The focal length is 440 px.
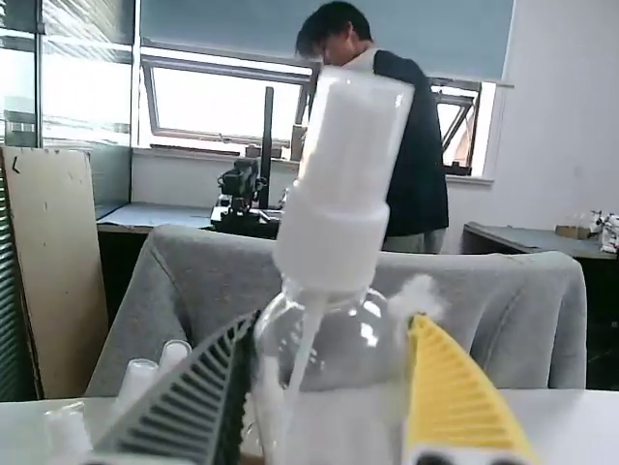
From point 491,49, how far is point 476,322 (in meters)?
1.924

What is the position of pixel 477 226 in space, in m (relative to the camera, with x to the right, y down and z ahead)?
(0.845, -0.034, 2.214)

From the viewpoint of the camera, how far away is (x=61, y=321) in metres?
1.330

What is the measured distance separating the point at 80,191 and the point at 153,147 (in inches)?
25.35

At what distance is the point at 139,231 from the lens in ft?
4.941

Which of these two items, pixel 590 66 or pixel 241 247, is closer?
pixel 241 247

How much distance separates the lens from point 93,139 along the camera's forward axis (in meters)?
1.586

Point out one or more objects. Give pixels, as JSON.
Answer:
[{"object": "bottle", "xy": [334, 233]}]

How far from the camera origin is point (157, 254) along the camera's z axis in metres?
0.475

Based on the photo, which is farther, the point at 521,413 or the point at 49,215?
the point at 49,215

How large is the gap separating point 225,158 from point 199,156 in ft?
0.390

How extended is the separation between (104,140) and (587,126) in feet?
7.577

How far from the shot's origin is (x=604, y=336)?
1.961 m

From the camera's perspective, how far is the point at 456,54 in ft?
6.713

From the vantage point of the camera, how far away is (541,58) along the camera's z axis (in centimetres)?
218.2

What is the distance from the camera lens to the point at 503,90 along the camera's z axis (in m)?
2.183

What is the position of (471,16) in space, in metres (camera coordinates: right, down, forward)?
(0.747, -0.999, 2.032)

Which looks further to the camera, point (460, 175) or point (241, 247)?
point (460, 175)
